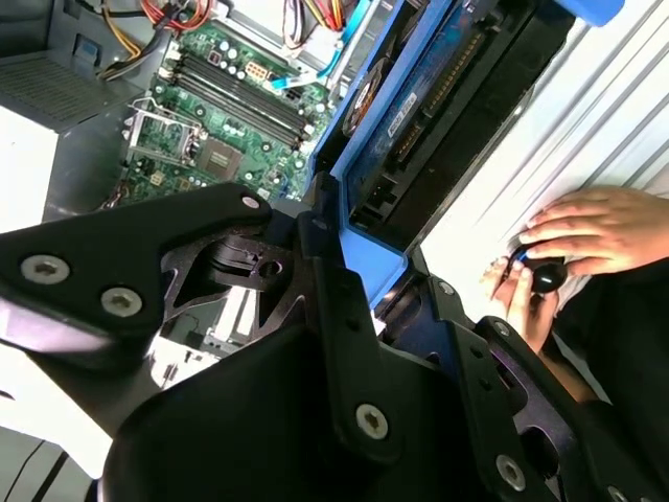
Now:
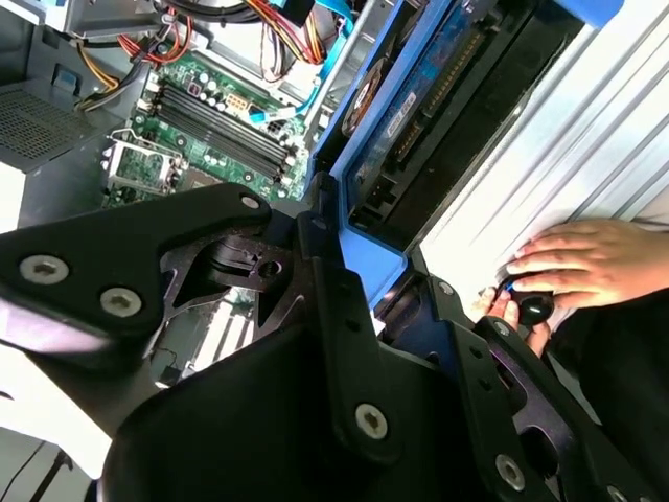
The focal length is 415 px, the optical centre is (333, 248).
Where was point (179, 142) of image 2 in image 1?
[198, 112]
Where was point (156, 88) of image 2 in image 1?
[177, 56]
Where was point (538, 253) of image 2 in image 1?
[550, 221]
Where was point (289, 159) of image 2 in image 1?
[307, 127]
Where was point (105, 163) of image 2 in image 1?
[126, 133]
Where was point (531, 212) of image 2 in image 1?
[544, 181]
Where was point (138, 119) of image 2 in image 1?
[158, 89]
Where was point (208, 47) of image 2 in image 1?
[228, 16]
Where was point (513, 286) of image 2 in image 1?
[526, 254]
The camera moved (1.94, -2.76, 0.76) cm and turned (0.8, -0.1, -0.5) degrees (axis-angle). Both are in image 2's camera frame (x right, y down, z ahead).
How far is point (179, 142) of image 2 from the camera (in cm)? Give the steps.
In image 1: (198, 112)
Lens distortion: small
Without the rotation = (198, 112) rotated by (-0.8, 0.1, 0.5) degrees = (201, 117)
Parallax in y = 117 − 142 = -25 px
Pixels from centre = 117 − 248 = -131 px
Depth = (focal length × move down − pixels from centre × move ahead) / parallax = (415 × (-2.76) − (-131) × 0.76) / (-25) = (-1145.4 − (-99.56)) / (-25) = -1045.84 / (-25) = 41.8 cm
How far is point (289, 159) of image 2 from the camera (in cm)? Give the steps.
In image 1: (307, 127)
Lens distortion: small
Without the rotation = (307, 127) rotated by (-0.8, 0.1, 0.5) degrees = (309, 133)
Parallax in y = 133 − 159 = -26 px
Pixels from centre = 133 − 248 = -115 px
Depth = (focal length × move down − pixels from centre × move ahead) / parallax = (415 × (-2.76) − (-115) × 0.76) / (-26) = (-1145.4 − (-87.4)) / (-26) = -1058 / (-26) = 40.7 cm
